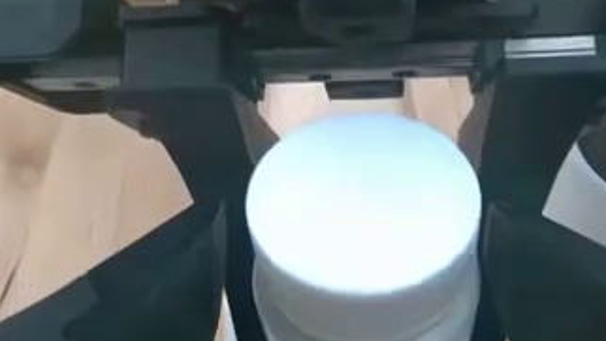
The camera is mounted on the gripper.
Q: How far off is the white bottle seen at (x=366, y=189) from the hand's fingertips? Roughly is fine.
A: About 2 cm
